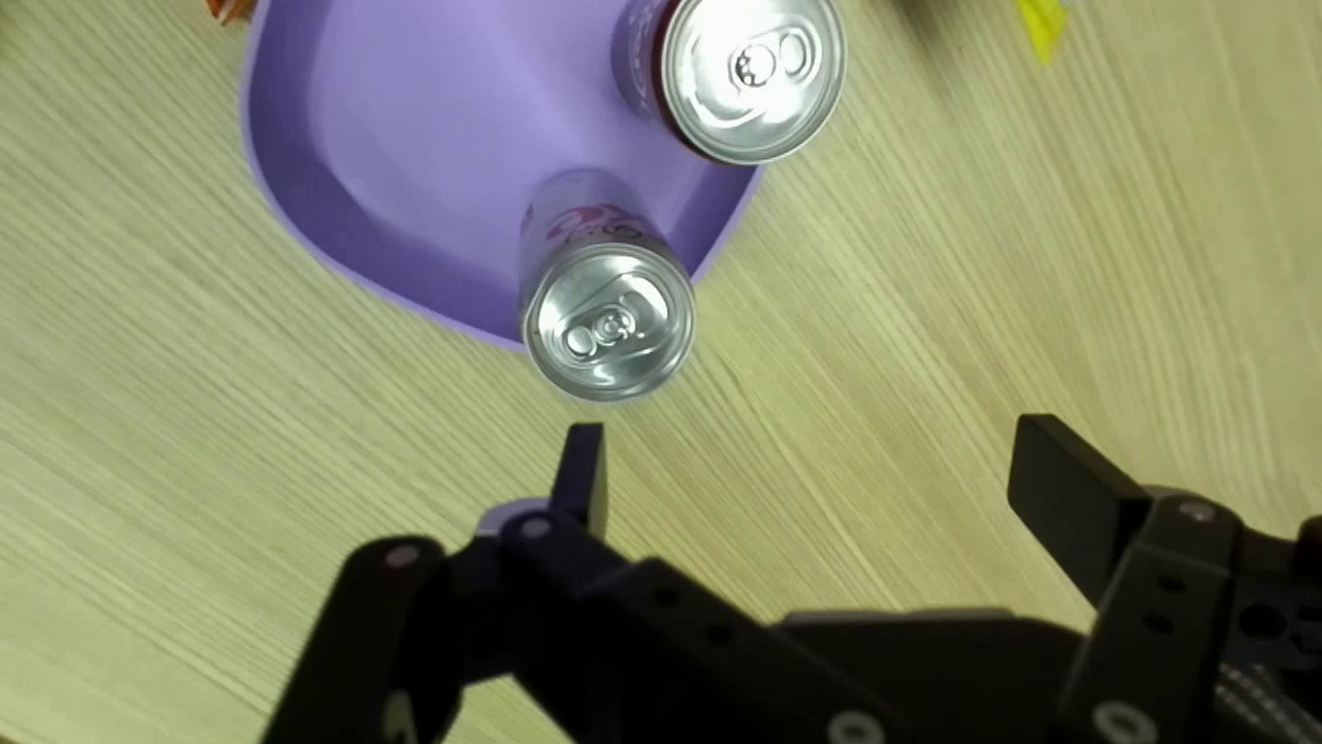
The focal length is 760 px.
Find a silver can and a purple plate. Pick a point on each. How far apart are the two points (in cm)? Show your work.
Silver can: pixel (607, 292), depth: about 22.9 cm
Purple plate: pixel (429, 101), depth: about 29.8 cm
Difference across the image: about 11.2 cm
Depth difference = 29.8 - 22.9 = 6.9 cm
Straight-line distance = sqrt(difference across the image^2 + depth difference^2) = sqrt(11.2^2 + 6.9^2) = 13.2 cm
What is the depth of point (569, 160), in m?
0.316
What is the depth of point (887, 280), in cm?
36.4
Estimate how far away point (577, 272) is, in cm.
22.4
